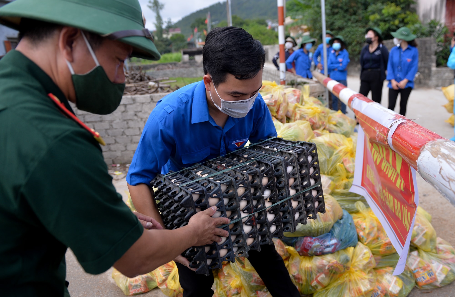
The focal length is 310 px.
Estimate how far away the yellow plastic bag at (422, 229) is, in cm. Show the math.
Endpoints: (418, 205), (434, 252)
Physical size ≈ 40.3 cm
Size in the image = √((434 − 418)² + (252 − 205)²) = 50 px
Distance from the camera = focal length × physical size ÷ size in the image = 310 × 40.3 ÷ 50 = 249.9 cm
